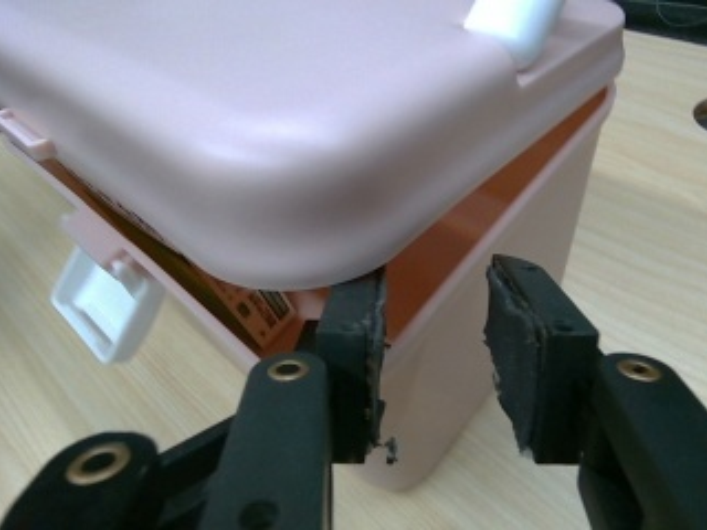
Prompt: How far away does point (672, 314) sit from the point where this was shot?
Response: approximately 23.2 centimeters

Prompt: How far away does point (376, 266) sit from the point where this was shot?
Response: approximately 9.4 centimeters

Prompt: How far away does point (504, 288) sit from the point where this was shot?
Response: approximately 8.9 centimeters

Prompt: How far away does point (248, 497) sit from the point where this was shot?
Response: approximately 4.9 centimeters

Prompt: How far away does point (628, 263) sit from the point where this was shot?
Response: approximately 25.7 centimeters

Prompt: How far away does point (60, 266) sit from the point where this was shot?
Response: approximately 35.4 centimeters

